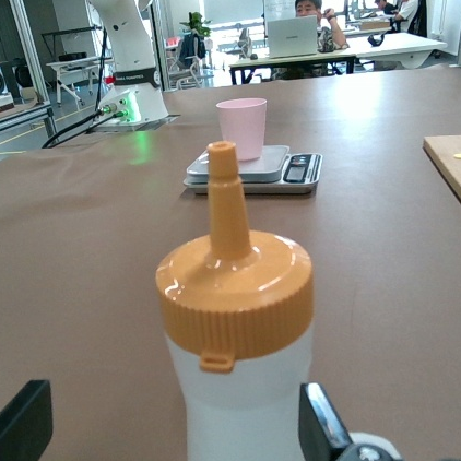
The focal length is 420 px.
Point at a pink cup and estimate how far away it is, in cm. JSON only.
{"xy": [241, 116], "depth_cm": 61.4}
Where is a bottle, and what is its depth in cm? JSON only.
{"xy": [237, 285], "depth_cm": 12.7}
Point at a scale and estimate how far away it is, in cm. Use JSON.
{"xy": [278, 173], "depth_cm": 61.1}
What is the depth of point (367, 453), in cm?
10.3
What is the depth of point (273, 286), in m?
0.13
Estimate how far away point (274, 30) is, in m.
2.79
